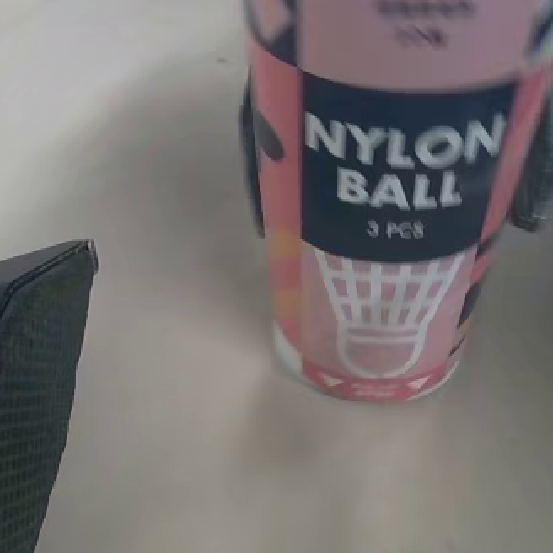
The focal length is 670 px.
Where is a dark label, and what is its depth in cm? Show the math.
Position in the image: (398, 164)
Edge pixels: (302, 167), (492, 175)
Span in pixels = sqrt((492 - 302)^2 + (175 - 167)^2) = 190 px
Physical span: about 3.5 cm
Depth = focal length * physical span / span in pixels = 670 * 3.5 / 190 = 12.3 cm
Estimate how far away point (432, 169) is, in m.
0.117
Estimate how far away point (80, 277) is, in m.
0.096
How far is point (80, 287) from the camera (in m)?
0.096
